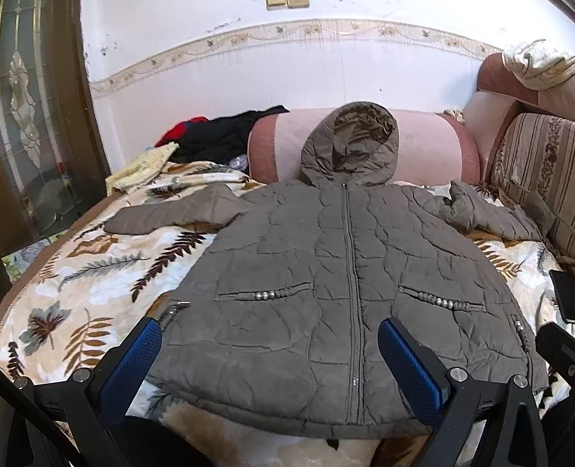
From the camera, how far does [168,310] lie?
12.59 inches

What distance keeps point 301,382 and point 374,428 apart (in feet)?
0.304

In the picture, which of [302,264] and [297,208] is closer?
[302,264]

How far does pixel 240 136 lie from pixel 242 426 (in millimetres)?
888

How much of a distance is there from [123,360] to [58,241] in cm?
85.1

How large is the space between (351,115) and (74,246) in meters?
0.856

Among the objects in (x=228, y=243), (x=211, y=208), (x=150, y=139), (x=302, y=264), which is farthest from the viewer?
(x=150, y=139)

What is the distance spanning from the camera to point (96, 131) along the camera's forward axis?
98.7 centimetres

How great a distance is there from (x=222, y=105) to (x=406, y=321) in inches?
42.02

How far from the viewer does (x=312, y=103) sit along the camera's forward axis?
95.6 cm

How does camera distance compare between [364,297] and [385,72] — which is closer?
[364,297]

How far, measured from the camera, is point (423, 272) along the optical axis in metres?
0.361

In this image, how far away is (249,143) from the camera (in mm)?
853

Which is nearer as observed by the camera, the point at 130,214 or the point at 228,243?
the point at 228,243

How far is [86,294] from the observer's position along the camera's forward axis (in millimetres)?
382

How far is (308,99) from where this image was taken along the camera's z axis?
0.949m

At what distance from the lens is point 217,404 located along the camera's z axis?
0.220m

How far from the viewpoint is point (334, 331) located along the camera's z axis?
0.280 meters

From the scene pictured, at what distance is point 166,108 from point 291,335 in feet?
3.865

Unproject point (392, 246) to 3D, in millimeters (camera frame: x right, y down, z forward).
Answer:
(186, 21, 426)

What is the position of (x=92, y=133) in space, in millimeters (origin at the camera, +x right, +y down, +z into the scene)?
(-997, -538, 973)

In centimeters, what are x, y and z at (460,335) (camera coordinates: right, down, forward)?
(22.1, 12.5, 25.1)

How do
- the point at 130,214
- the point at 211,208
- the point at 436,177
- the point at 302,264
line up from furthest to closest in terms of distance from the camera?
the point at 436,177
the point at 130,214
the point at 211,208
the point at 302,264
